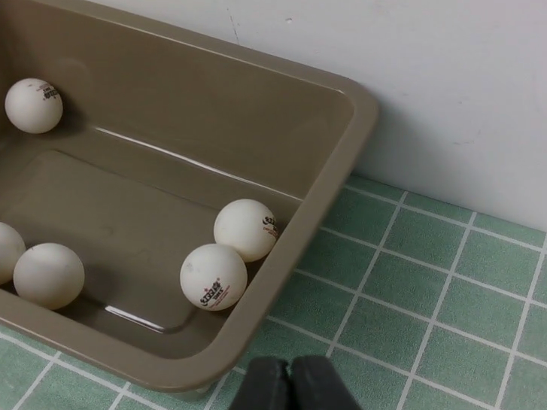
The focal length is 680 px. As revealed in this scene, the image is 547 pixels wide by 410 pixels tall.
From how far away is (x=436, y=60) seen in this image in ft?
1.33

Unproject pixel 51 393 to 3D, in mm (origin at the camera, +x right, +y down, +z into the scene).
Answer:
(-126, 107, 383)

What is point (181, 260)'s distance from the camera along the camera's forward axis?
443 mm

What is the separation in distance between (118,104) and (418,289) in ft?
0.83

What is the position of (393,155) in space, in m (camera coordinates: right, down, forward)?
(0.082, -0.034, 0.471)

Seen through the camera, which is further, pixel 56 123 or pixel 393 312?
pixel 56 123

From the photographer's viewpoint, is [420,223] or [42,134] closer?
[420,223]

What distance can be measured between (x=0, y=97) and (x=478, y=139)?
0.34m

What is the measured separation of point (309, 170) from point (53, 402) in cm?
21.6

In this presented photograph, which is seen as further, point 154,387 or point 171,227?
point 171,227

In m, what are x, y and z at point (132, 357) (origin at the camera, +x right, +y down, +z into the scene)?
(-0.062, 0.067, 0.297)

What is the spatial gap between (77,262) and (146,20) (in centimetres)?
17.0

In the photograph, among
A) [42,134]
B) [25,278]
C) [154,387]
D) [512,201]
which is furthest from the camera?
[42,134]

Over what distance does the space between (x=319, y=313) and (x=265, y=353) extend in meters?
0.04

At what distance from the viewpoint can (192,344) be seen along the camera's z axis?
0.40 meters

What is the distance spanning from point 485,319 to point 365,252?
0.281ft

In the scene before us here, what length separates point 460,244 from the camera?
45.2 cm

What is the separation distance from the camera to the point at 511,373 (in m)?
0.39

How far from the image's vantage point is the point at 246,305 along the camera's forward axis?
1.028 feet

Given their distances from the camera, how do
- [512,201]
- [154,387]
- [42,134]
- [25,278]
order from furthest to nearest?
[42,134]
[512,201]
[25,278]
[154,387]

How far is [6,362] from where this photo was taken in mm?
396

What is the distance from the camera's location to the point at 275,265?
0.33 meters

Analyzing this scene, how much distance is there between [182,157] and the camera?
50.6 centimetres
